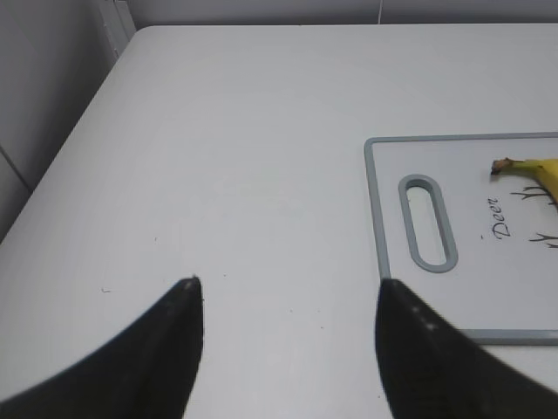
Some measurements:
Does the end effector have to travel left to line up with the banana @ (543, 170)? Write 1 for yes and 0 for no.
0

The banana @ (543, 170) — how far ahead of the fingertips along the approach axis in metres? A rough figure will do. Number only.
0.29

